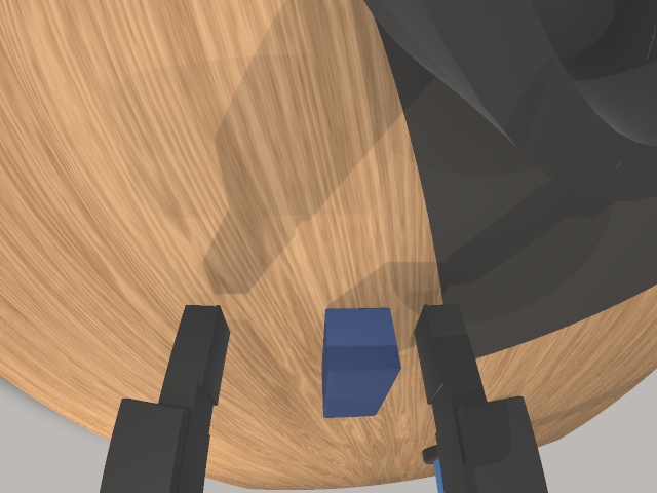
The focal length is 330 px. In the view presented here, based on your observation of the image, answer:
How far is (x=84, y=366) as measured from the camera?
0.19 meters

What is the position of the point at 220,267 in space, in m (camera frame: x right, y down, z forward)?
(-0.041, 0.008, 0.121)

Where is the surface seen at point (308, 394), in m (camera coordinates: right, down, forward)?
(-0.014, 0.102, 0.212)

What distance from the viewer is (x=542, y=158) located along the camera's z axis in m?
0.04

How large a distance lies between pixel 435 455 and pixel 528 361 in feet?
0.87

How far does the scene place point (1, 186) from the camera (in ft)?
0.28

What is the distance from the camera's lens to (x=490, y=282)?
5.32 inches

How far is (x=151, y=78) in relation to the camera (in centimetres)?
7.1

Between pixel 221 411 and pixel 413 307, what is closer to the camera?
pixel 413 307

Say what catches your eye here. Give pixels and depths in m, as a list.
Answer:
- block [357, 361]: 0.122 m

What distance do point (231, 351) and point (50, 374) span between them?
0.22 meters

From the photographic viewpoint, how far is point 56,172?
0.281ft

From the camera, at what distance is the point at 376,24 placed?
66 millimetres

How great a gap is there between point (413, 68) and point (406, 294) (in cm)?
9.2

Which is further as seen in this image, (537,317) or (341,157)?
(537,317)

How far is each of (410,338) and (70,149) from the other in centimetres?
17.0

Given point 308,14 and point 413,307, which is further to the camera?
point 413,307

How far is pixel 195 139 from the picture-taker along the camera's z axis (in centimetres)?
8.5
